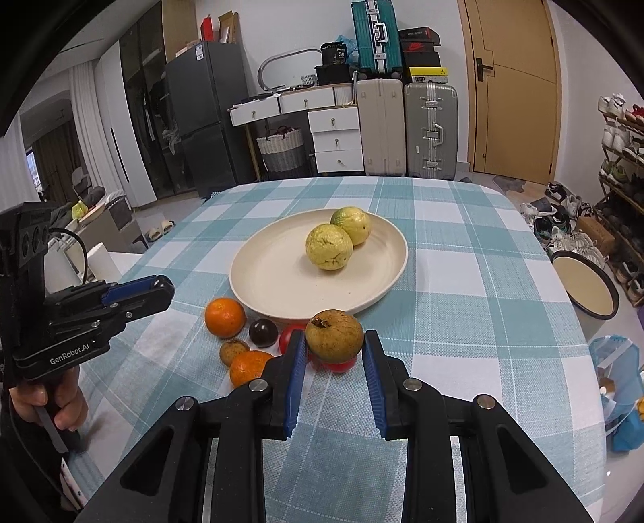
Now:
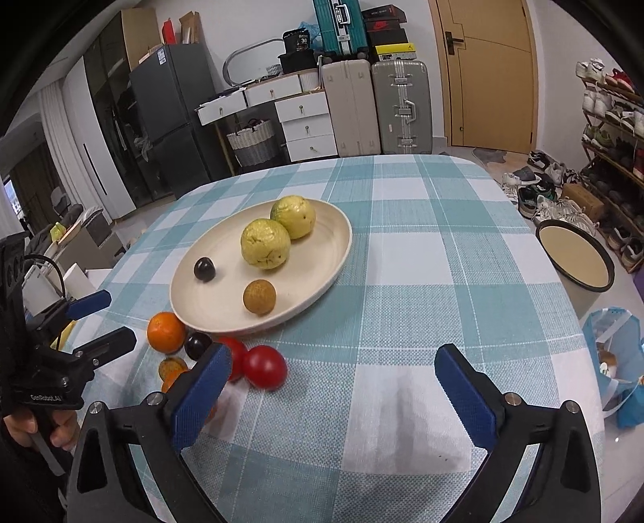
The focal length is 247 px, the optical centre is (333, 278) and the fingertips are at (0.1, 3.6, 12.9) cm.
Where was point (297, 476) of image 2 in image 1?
[362, 448]
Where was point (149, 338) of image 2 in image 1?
[207, 321]
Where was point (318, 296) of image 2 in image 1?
[380, 297]
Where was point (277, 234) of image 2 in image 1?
[344, 239]
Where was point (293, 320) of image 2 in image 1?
[356, 315]
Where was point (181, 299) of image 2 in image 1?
[245, 287]
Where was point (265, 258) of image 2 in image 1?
[333, 259]
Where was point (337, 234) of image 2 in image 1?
[389, 246]
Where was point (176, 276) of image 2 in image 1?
[235, 266]
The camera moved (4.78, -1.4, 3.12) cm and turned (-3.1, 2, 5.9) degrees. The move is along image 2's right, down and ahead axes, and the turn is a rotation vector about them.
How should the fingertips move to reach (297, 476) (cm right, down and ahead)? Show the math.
Match in image 1: (362, 448)
Lens distortion: too large to triangulate
Depth: about 11.1 cm
Right of the camera: about -2.1 cm
Down from the camera: about 11.8 cm
From the fingertips = (right, down, depth) - fingertips = (-2.1, 11.8, 11.1) - (0.1, 3.6, 12.9) = (-2.2, 8.2, -1.8) cm
Between the fingers? no
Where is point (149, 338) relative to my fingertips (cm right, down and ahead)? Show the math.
Match in image 1: (207, 321)
Lens distortion: too large to triangulate
Depth: about 17.3 cm
Right of the camera: about -16.6 cm
Down from the camera: about 5.5 cm
From the fingertips = (right, down, depth) - fingertips = (-16.6, 5.5, 17.3) - (0.1, 3.6, 12.9) = (-16.7, 1.9, 4.4) cm
Between the fingers? no
